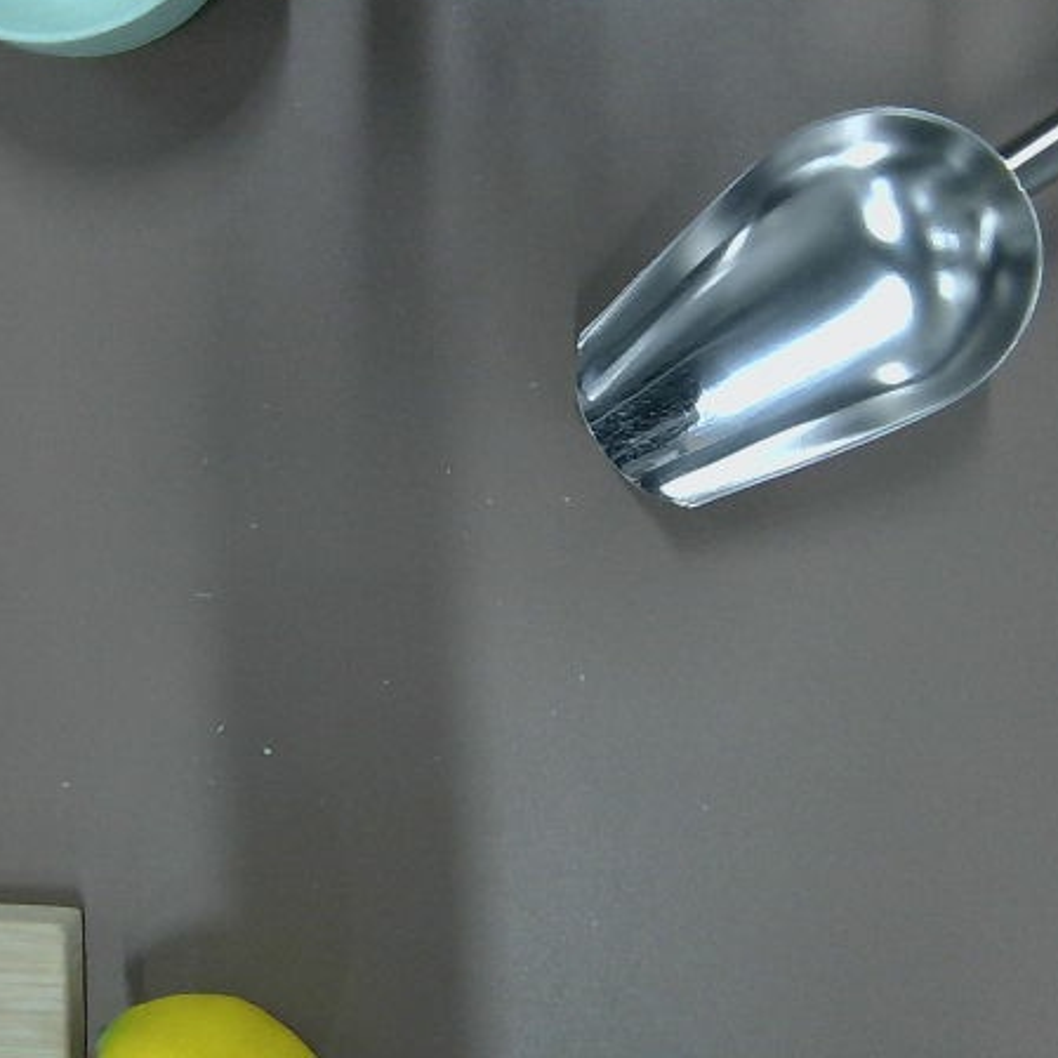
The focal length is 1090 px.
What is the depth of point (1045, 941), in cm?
36.6
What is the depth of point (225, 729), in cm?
40.4
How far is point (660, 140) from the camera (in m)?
0.39
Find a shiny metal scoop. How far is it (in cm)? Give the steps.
Pixel: (856, 281)
Endpoints: (828, 120), (950, 401)
Apparent size = sqrt((950 - 828)^2 + (401 - 120)^2) = 306 px
True size ≈ 9.7 cm
Distance = focal length * true size / apparent size = 1090 * 9.7 / 306 = 34.6 cm
